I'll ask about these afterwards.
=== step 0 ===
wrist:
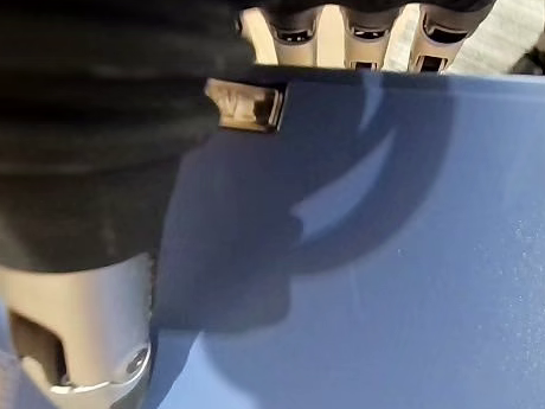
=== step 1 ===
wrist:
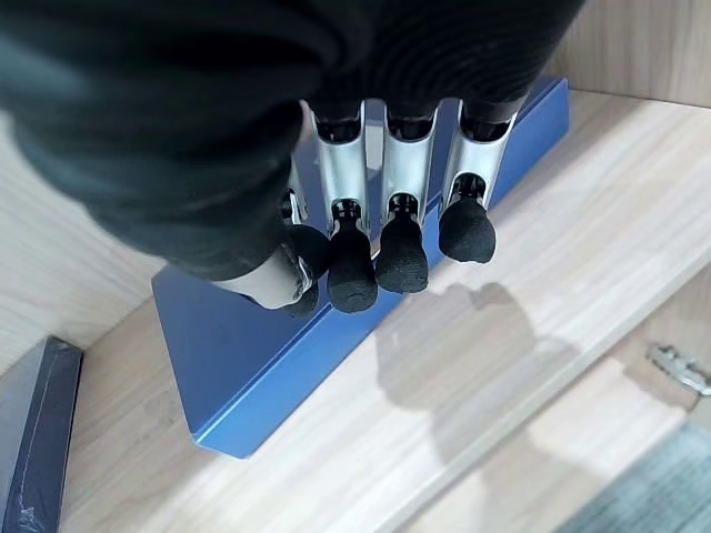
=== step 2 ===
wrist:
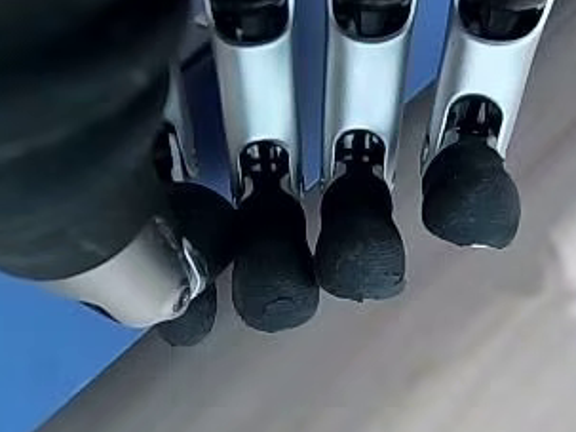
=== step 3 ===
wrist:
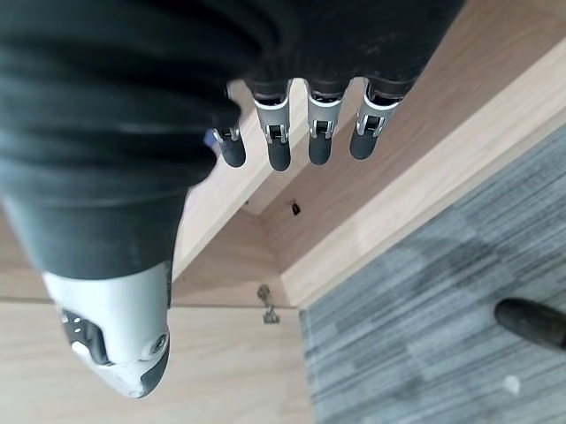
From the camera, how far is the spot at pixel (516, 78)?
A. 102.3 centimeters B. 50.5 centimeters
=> B.
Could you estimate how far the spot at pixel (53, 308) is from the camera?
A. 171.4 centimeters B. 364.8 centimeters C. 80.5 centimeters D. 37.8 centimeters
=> D.
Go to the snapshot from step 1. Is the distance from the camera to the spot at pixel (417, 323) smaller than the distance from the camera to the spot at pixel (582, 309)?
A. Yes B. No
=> B.
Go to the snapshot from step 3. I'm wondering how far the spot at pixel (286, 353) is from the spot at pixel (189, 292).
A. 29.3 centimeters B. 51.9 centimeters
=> A.
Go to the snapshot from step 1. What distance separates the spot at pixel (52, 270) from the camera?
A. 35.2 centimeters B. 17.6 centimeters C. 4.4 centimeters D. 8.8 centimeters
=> A.
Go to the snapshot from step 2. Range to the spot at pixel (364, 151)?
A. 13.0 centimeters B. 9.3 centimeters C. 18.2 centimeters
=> A.
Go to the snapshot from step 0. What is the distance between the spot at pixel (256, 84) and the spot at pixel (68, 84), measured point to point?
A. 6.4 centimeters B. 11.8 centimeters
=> A.
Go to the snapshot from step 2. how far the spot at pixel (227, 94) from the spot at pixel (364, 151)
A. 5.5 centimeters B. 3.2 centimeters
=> B.
